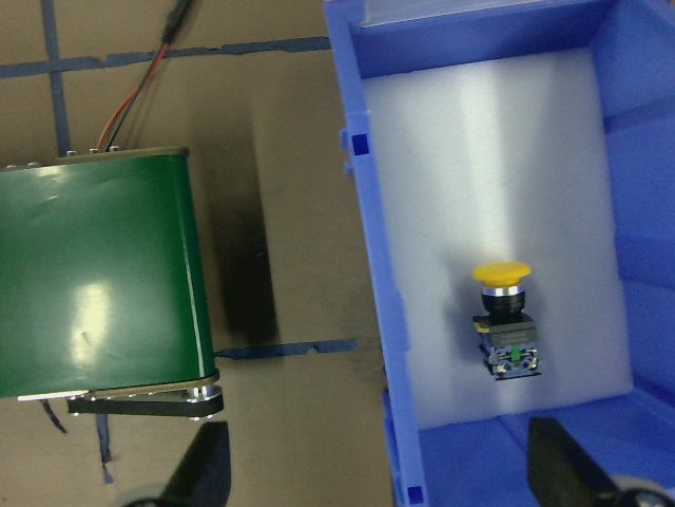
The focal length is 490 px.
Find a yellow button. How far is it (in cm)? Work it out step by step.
Pixel: (498, 275)
Opposite edges: (473, 275), (527, 275)
Span in pixels = 527 − 473 = 54 px
Real span ≈ 3.7 cm
Depth = focal length × real span ÷ span in pixels = 490 × 3.7 ÷ 54 = 33.6 cm
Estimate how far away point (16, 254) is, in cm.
32.5
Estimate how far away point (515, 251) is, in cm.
37.5
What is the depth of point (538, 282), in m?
0.376
